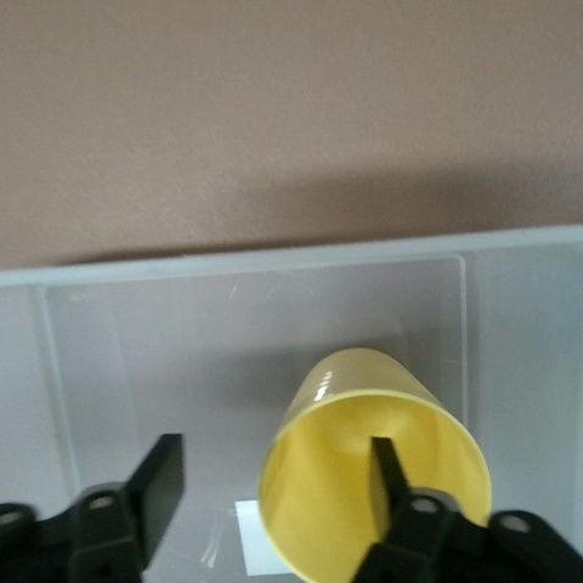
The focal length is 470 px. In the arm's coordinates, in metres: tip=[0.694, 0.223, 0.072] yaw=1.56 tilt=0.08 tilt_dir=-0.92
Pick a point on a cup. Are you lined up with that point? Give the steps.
Cup: pixel (309, 498)
Spot straight below the gripper: (276, 474)
Offset right in the image ≈ 0.009 m
Offset up in the image ≈ -0.024 m
Image right, in the arm's axes = (cos(yaw), sin(yaw)) = (cos(1.56), sin(1.56)) = (0.011, 1.000)
Image up, in the arm's axes = (-sin(yaw), cos(yaw)) = (-1.000, 0.011)
Move = offset right × image right + offset up × image up = 0.009 × (0.011, 1.000) + (-0.024) × (-1.000, 0.011) = (0.024, 0.009) m
Target = tip + move = (0.694, 0.223) + (0.024, 0.009) = (0.718, 0.232) m
Distance to move = √(0.024² + 0.009²) = 0.026 m
Lined up (within 0.02 m)? 0.026 ≥ 0.02, so no
